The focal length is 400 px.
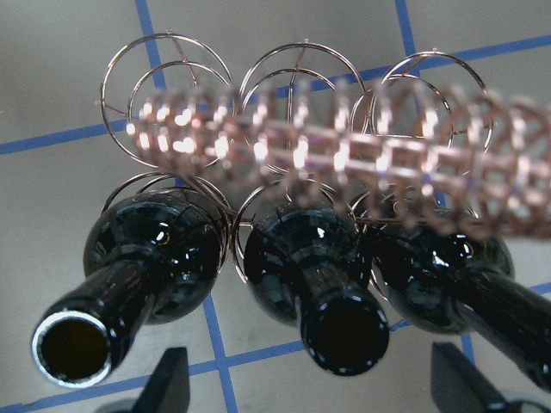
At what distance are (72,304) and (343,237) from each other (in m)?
0.127

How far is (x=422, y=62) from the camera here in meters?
0.373

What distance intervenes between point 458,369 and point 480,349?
0.315 metres

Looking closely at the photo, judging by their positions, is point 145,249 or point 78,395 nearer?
point 145,249

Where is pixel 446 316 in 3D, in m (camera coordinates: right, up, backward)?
(0.084, -0.057, -0.203)

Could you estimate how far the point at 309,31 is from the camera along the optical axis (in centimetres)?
36.7

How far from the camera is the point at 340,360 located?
0.123 metres

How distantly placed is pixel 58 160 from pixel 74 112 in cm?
4.6

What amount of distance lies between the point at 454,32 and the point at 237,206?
262 mm

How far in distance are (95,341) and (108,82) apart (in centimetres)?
30.2

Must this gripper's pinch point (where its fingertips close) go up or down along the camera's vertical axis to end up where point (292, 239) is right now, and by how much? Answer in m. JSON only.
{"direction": "up", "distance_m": 0.042}

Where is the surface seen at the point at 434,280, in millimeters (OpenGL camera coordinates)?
(78, -39, -202)

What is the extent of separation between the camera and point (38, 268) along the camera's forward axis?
0.363m

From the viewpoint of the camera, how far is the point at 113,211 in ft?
0.669

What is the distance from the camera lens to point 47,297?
1.197ft

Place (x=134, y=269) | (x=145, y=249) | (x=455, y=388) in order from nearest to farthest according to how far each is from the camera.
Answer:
(x=455, y=388) → (x=134, y=269) → (x=145, y=249)

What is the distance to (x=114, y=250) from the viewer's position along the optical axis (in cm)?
17.8

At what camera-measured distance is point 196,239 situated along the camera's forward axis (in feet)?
0.663

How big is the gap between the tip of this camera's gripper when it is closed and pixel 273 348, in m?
0.233

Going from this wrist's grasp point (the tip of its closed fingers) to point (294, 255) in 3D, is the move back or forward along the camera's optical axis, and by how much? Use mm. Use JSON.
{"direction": "forward", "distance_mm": 31}

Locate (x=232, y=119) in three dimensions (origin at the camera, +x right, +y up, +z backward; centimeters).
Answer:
(-0.8, 1.4, -6.7)

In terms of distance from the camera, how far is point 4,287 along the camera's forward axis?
36.2 cm

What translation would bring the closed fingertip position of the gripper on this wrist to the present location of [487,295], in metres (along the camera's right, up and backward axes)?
(0.076, 0.022, -0.006)

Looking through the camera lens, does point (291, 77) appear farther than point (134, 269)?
Yes

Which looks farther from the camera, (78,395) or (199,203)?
(78,395)

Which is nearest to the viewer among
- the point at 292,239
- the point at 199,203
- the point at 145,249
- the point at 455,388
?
the point at 455,388

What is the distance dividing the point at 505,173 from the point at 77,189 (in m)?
0.354
